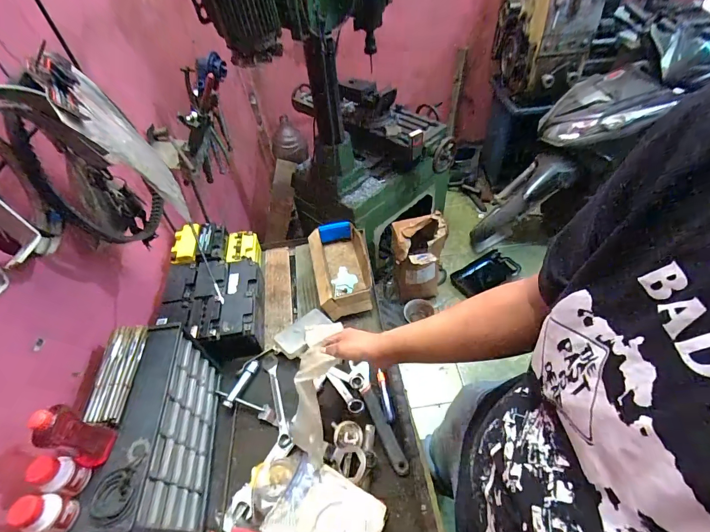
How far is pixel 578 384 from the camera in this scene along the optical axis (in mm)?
252

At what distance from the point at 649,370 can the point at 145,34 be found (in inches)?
47.53

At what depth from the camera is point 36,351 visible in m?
0.496

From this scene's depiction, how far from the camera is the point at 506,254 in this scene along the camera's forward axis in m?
1.789

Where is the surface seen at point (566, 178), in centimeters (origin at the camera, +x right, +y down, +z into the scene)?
(85.0, -35.4, 140.3)

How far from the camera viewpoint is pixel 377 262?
5.282 feet

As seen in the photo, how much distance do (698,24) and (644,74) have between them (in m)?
0.248

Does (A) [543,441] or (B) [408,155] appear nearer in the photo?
(A) [543,441]

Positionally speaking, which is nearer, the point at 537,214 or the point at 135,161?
the point at 135,161

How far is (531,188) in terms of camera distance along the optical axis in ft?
4.683

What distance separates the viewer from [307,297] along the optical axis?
89.8 centimetres

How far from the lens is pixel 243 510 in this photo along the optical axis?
591 mm

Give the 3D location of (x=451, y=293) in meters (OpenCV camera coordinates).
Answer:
(0.466, 0.131, 1.683)

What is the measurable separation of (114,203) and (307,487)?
577mm

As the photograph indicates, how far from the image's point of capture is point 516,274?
5.529 feet

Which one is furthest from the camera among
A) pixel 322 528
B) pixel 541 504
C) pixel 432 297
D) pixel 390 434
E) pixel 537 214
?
pixel 537 214

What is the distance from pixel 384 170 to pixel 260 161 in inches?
50.99

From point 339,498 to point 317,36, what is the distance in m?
1.099

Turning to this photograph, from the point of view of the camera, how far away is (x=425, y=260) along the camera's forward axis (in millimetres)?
1411

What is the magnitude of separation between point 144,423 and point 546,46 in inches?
71.49

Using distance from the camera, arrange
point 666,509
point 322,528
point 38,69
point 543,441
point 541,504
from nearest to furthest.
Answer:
1. point 666,509
2. point 541,504
3. point 543,441
4. point 38,69
5. point 322,528

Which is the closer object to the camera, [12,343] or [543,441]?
[543,441]

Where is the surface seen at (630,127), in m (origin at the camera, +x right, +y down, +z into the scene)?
(0.993, -0.499, 1.257)
